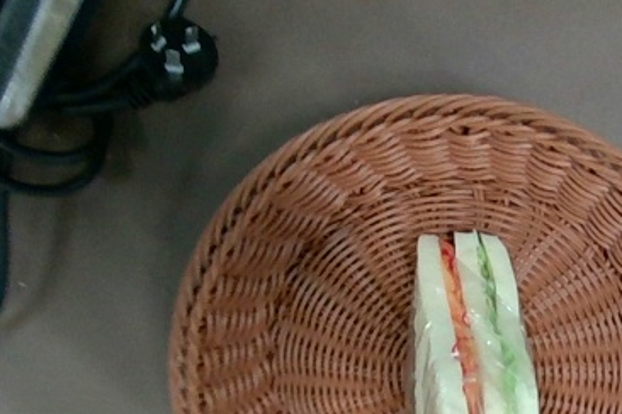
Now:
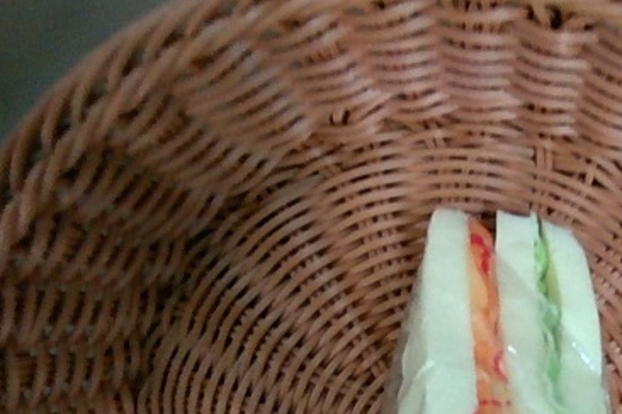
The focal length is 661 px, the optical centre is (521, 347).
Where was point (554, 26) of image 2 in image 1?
[465, 133]
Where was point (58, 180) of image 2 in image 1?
[226, 255]
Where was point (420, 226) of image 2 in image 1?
[413, 245]
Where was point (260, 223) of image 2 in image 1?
[323, 256]
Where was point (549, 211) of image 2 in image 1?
[486, 225]
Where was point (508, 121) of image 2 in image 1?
[454, 176]
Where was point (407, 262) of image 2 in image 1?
[408, 267]
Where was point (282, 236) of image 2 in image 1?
[337, 262]
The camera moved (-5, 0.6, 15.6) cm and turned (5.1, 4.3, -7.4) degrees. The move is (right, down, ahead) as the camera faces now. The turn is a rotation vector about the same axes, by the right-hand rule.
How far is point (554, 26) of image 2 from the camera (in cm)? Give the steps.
Same point in image 1: (465, 133)
Lens distortion: small
Without the rotation = (465, 133) rotated by (-5.1, -4.3, 7.4) degrees = (441, 186)
Parallax in y = 186 − 26 = 160 px
Pixels from centre = 186 − 347 = -161 px
Depth = (focal length × move down − pixels from centre × move ahead) / parallax = (661 × 0.6 − (-161) × 15.6) / 160 = (396.6 − (-2511.6)) / 160 = 2908.2 / 160 = 18.2 cm
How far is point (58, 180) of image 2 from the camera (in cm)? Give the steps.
Same point in image 1: (226, 255)
Lens distortion: small
Without the rotation = (226, 255) rotated by (-5.1, -4.3, 7.4) degrees = (179, 271)
Parallax in x = 179 − 58 = 121 px
Pixels from centre = 179 − 521 = -342 px
Depth = (focal length × move right − pixels from centre × move ahead) / parallax = (661 × (-5) − (-342) × 15.6) / 121 = (-3305 − (-5335.2)) / 121 = 2030.2 / 121 = 16.8 cm
